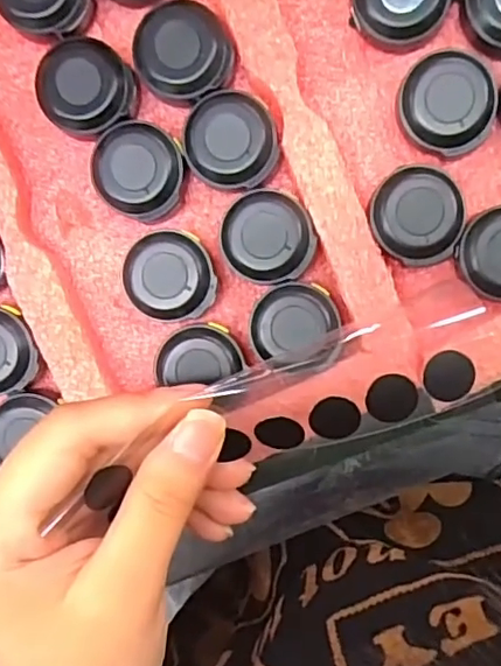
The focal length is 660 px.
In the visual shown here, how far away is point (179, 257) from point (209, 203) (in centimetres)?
2.3

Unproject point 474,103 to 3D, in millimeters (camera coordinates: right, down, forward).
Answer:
(67, -69, 198)

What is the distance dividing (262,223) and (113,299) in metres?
0.057

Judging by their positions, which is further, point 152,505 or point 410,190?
point 410,190

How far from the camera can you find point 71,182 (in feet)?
0.737

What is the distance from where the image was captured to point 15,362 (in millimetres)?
219

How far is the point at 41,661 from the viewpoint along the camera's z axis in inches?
6.25

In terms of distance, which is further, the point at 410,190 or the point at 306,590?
the point at 306,590

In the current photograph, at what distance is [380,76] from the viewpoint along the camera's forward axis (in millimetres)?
212

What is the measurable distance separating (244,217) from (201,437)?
73mm

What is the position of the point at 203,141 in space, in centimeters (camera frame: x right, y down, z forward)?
(-1.4, -5.9, 20.7)

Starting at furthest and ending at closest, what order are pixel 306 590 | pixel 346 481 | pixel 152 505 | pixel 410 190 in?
pixel 346 481 → pixel 306 590 → pixel 410 190 → pixel 152 505

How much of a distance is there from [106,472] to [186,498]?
0.021 metres

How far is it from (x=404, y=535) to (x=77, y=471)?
153 millimetres

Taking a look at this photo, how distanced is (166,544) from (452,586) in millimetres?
89

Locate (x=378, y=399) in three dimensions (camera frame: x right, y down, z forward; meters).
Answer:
(0.034, 0.018, 0.171)

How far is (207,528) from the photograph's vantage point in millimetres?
197

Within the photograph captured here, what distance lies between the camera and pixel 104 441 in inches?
6.63

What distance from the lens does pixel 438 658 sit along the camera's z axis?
0.170 metres

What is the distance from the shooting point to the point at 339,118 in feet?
0.701

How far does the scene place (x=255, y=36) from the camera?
20.5 centimetres

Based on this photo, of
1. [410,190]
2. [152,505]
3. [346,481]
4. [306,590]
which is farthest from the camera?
[346,481]
